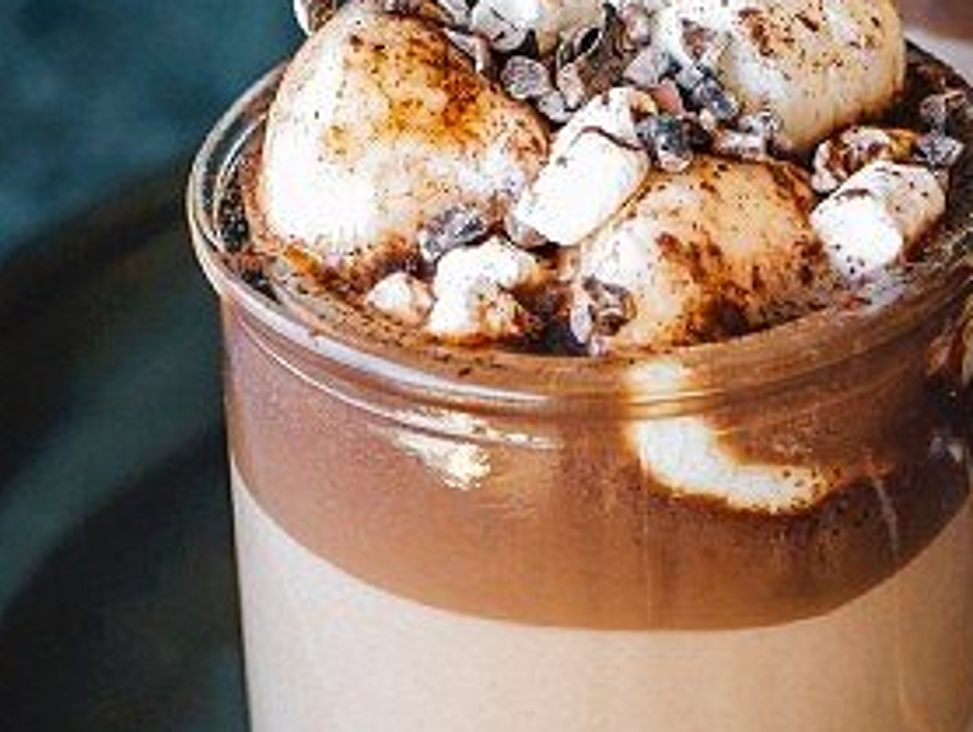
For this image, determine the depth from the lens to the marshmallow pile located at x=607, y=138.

~569 mm

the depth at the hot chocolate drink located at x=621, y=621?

~575 mm

